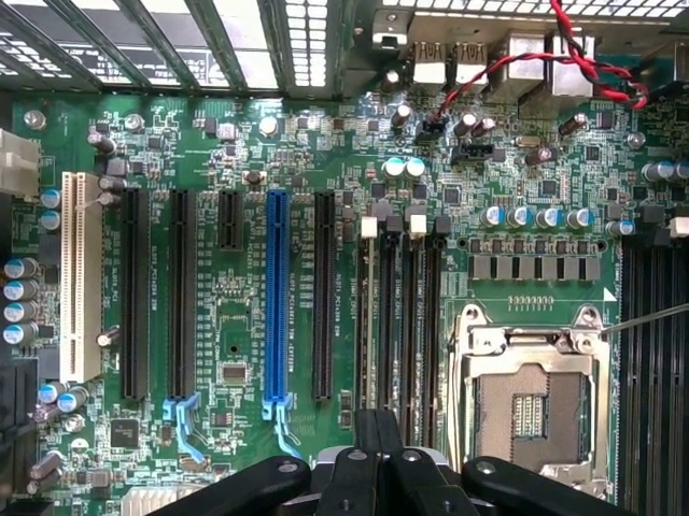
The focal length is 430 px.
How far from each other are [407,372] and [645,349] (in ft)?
0.375

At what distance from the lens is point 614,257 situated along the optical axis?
0.651 feet

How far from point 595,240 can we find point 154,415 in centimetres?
21.8

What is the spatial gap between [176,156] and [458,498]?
0.561 ft

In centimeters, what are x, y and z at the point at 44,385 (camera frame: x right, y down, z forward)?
(-12.7, 5.2, 17.8)

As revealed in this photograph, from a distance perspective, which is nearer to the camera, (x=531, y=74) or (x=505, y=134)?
(x=531, y=74)

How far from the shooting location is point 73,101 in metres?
0.184

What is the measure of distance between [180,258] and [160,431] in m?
0.078

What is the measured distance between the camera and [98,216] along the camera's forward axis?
17.9cm

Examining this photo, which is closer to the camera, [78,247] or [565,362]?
[78,247]

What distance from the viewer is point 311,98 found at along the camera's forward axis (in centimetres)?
19.0

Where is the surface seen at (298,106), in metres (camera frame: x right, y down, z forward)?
(-0.020, -0.070, 0.190)

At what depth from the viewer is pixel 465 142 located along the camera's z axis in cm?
19.3

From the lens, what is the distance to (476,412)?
0.193 meters

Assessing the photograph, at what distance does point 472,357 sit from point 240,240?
4.55 inches

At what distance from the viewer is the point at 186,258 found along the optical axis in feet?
0.600

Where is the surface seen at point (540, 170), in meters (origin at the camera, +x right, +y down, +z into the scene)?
(0.092, -0.043, 0.196)

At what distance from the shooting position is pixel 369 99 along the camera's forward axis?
0.629 ft

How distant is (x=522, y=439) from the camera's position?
194 mm

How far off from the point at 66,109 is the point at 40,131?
0.049ft
